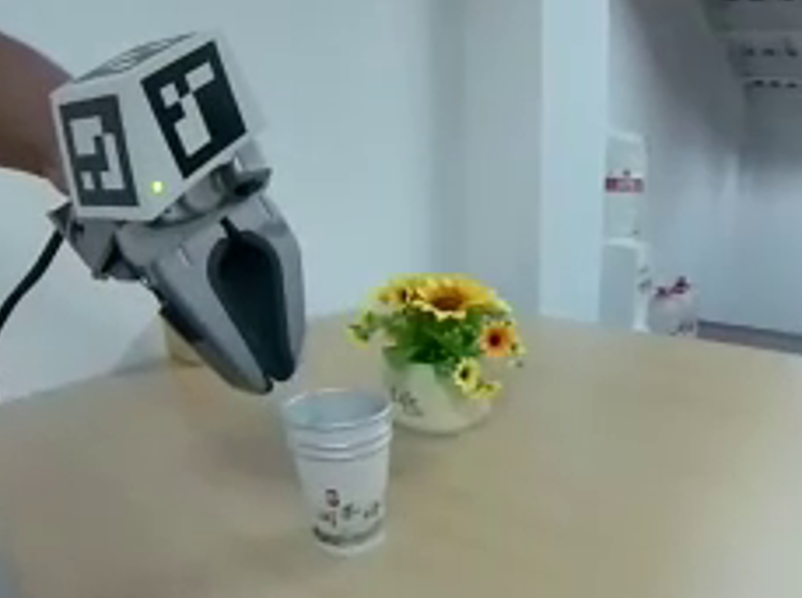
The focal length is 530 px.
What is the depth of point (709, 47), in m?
3.617
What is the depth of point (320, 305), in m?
1.081
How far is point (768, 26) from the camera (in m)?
3.588
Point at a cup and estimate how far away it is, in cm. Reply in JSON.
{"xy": [341, 463], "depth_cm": 34.0}
